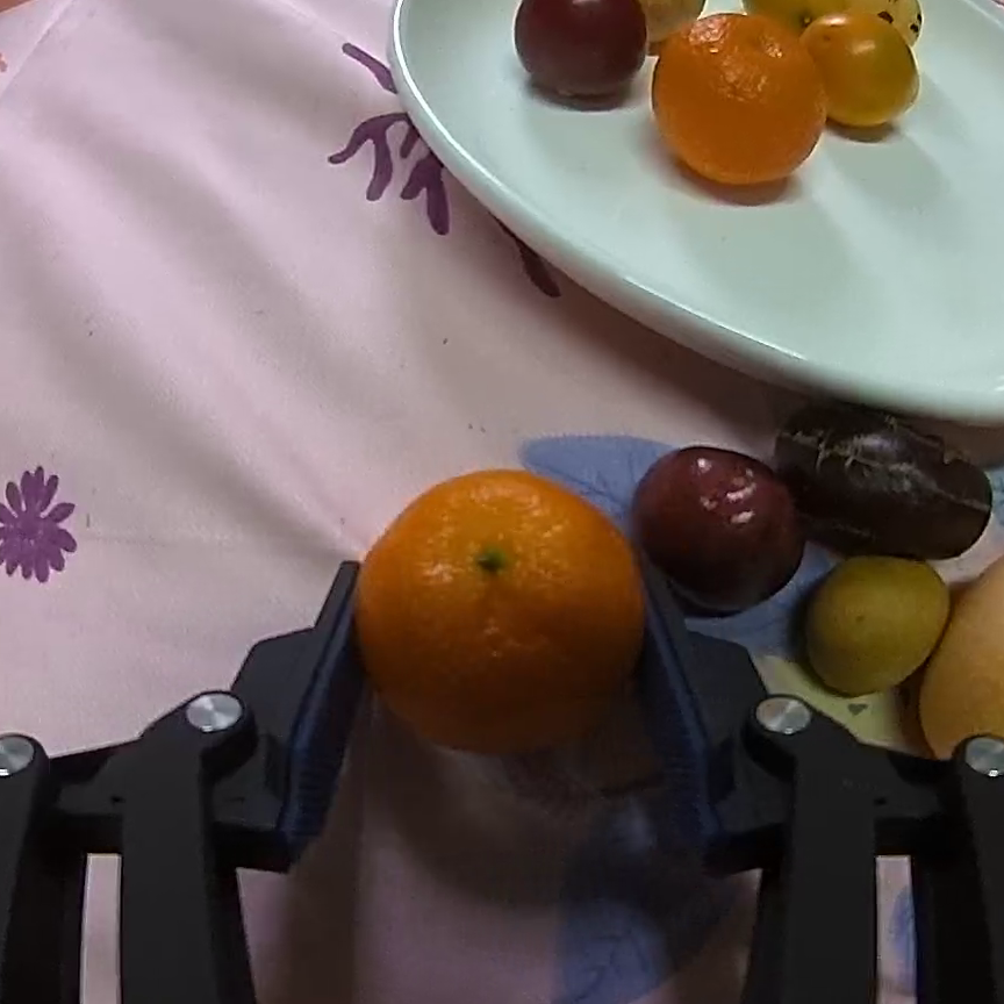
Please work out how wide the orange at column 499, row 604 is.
4.2 centimetres
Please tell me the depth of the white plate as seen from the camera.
17.3 centimetres
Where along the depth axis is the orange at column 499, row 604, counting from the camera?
9.3 centimetres
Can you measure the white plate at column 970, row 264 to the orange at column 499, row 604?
17.3 centimetres
